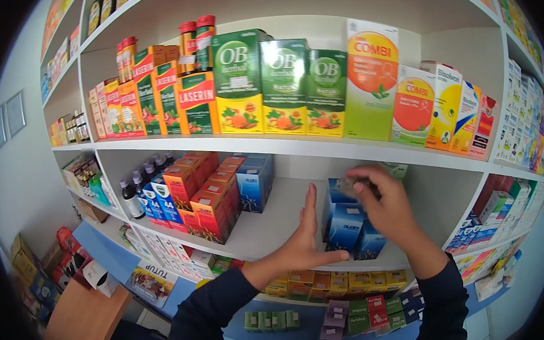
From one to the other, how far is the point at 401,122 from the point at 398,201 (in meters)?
0.097

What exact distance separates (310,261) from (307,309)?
0.328 metres

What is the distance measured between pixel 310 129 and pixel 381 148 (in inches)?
3.58

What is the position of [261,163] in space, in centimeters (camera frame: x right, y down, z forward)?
(-2.5, -1.6, 43.9)

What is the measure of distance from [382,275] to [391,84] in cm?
47.4

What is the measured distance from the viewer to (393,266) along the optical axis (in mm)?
297

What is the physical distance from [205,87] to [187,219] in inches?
11.17

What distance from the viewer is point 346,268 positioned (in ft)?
1.064

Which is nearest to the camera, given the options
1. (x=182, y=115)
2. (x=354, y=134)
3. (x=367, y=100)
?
(x=367, y=100)

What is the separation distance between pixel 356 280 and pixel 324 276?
9.0 centimetres

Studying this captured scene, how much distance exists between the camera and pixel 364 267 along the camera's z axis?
31.8cm

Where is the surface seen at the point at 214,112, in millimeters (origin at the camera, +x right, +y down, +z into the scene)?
(-73, -73, 224)

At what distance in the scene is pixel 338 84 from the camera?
0.589 feet

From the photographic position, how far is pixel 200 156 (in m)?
0.370

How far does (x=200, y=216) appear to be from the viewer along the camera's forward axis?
34.5 cm

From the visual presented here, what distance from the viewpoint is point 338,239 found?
303 millimetres

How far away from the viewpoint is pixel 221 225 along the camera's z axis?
0.359 meters

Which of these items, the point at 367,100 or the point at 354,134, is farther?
the point at 354,134

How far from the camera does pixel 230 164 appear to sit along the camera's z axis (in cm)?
44.4

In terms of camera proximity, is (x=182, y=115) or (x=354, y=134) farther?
(x=182, y=115)

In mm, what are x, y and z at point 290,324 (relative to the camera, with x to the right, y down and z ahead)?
(41, 389, 357)

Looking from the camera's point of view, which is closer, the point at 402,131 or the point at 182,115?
the point at 402,131

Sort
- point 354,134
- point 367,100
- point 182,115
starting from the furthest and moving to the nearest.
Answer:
point 182,115
point 354,134
point 367,100
